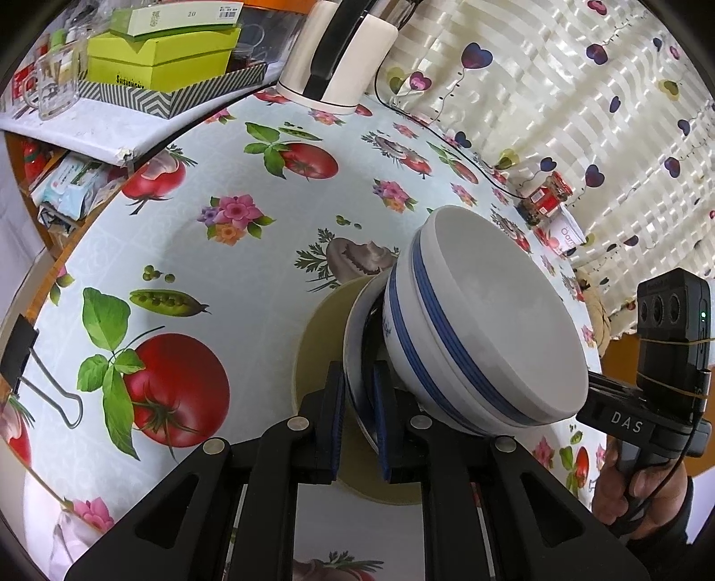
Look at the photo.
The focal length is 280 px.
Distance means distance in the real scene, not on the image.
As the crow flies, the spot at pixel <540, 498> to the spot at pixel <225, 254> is 21 cm.
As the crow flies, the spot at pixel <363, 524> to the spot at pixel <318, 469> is 12 cm.
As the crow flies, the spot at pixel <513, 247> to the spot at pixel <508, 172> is 59 cm.
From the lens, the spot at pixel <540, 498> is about 4 cm away.
